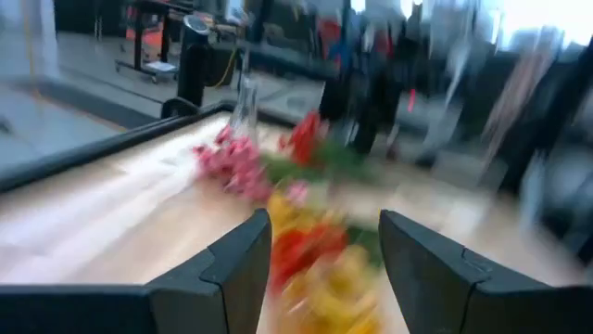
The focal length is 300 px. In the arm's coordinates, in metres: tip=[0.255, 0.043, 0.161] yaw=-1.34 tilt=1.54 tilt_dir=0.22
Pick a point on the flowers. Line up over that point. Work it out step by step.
Flowers: pixel (310, 245)
Going straight down, the gripper lands: below the picture
Error right in the picture ≈ 0.038 m
Error up in the picture ≈ 0.157 m
Picture right, in the arm's axes = (cos(yaw), sin(yaw)) = (cos(-1.34), sin(-1.34)) = (0.229, -0.973)
Picture up, in the arm's axes = (-sin(yaw), cos(yaw)) = (0.973, 0.229)
Move = error right × picture right + error up × picture up = 0.038 × (0.229, -0.973) + 0.157 × (0.973, 0.229) = (0.161, -0.001) m
New position = tip + move = (0.255, 0.043) + (0.161, -0.001) = (0.416, 0.042) m
Distance to move = √(0.161² + (-0.001)²) = 0.161 m
Lined up already (within 0.02 m)? 0.161 ≥ 0.02, so no
